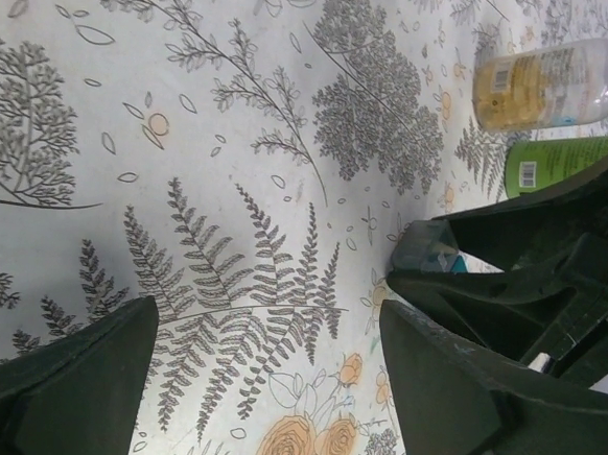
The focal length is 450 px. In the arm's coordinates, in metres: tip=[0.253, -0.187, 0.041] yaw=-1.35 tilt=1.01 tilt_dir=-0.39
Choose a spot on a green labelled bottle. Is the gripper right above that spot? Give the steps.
Green labelled bottle: pixel (542, 162)
Spot straight below the gripper: (207, 294)
Error right in the image ≈ 0.281 m
Error up in the image ≈ 0.068 m
Image right, in the arm's axes = (cos(yaw), sin(yaw)) = (cos(-1.35), sin(-1.35)) = (0.219, -0.976)
Image up, in the arm's axes = (-sin(yaw), cos(yaw)) = (0.976, 0.219)
Move = error right * image right + error up * image up = 0.281 * (0.219, -0.976) + 0.068 * (0.976, 0.219) = (0.128, -0.259) m
Goal = tip + move = (0.253, -0.187) + (0.128, -0.259) = (0.381, -0.446) m
Length of the move = sqrt(0.128^2 + (-0.259)^2) = 0.289 m
Lined up (within 0.02 m)? 0.289 >= 0.02, so no
